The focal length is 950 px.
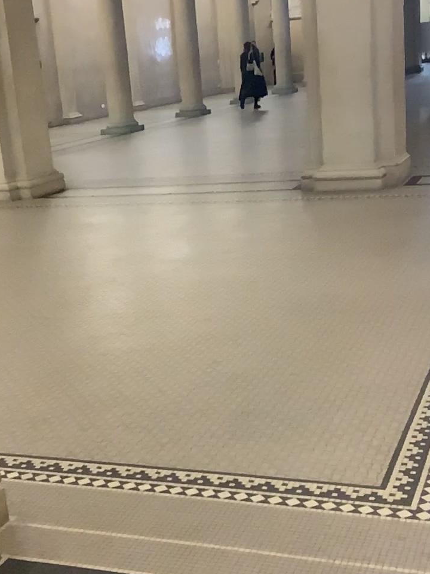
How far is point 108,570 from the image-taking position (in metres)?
2.87

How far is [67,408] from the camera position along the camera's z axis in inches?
165

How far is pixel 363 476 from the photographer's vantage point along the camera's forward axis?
3.37 metres

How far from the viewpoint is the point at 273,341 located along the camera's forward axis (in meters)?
4.83

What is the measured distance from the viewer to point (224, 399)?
417cm

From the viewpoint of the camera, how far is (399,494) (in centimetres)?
321
